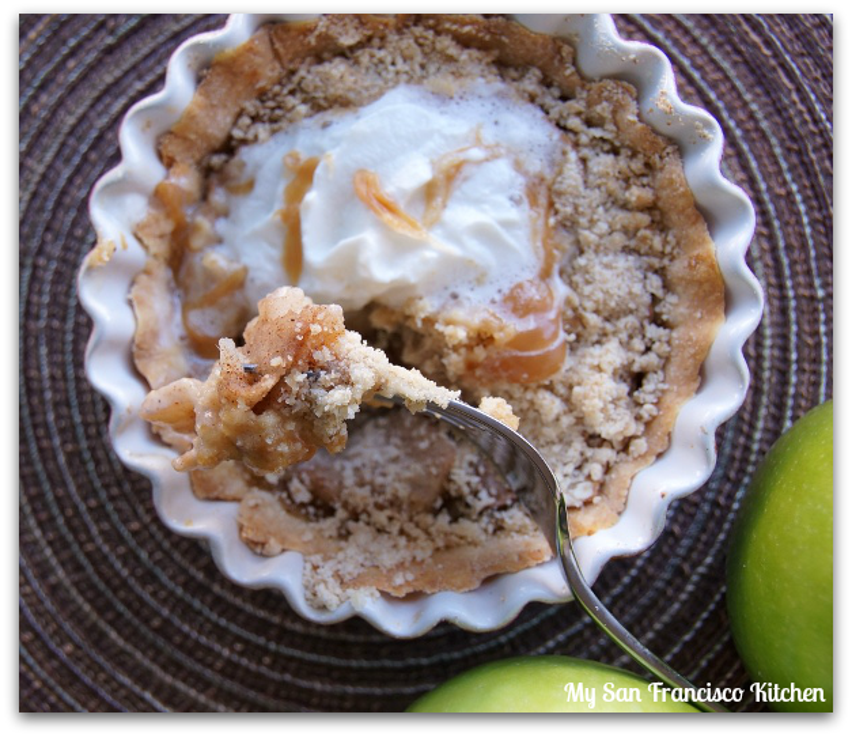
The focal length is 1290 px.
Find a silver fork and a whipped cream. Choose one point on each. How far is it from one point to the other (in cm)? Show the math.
Silver fork: pixel (553, 525), depth ≈ 22.6 cm
Whipped cream: pixel (397, 200), depth ≈ 23.4 cm
Offset across the image ≈ 6.4 cm
Depth offset = 23.4 - 22.6 = 0.8 cm
Distance = √(offset across the image² + depth offset²) = √(6.4² + 0.8²) = 6.4 cm
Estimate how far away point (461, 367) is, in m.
0.237
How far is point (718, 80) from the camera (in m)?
0.257
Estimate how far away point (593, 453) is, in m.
0.237
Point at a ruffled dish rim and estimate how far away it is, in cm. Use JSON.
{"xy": [496, 590], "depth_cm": 23.5}
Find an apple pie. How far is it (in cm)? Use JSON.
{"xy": [428, 279], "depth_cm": 23.5}
